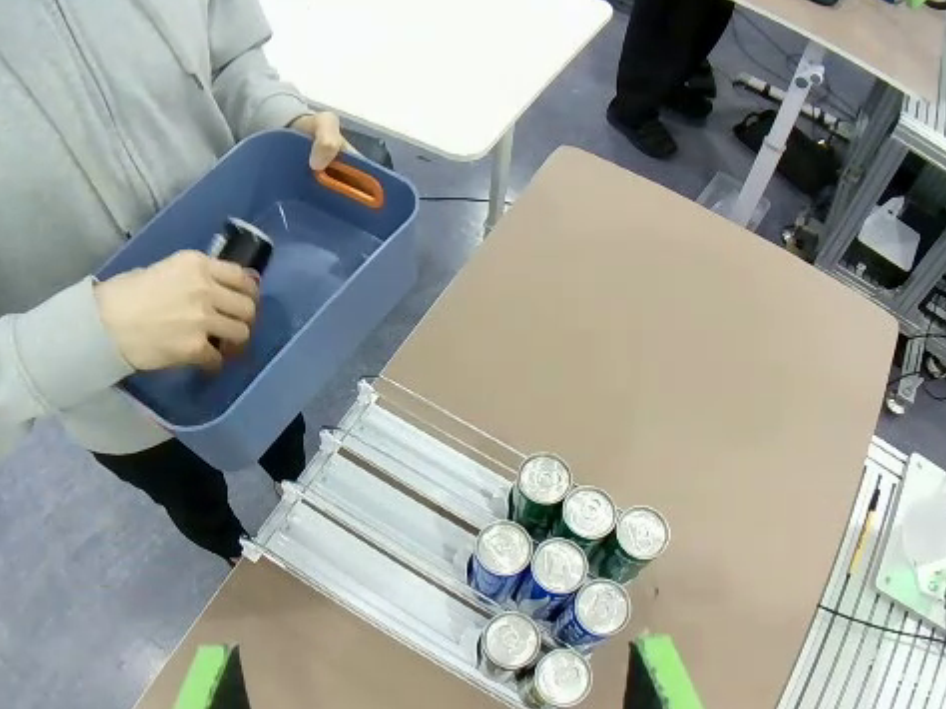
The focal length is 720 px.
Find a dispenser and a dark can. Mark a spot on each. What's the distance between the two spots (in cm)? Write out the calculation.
Dispenser: pixel (376, 526), depth ≈ 78.2 cm
Dark can: pixel (238, 248), depth ≈ 56.0 cm
Offset in the image plane ≈ 27.1 cm
Depth offset = 78.2 - 56.0 = 22.2 cm
Distance = √(offset in the image plane² + depth offset²) = √(27.1² + 22.2²) = 35.0 cm
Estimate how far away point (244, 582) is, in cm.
75.9
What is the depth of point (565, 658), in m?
0.606
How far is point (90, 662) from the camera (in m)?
1.546
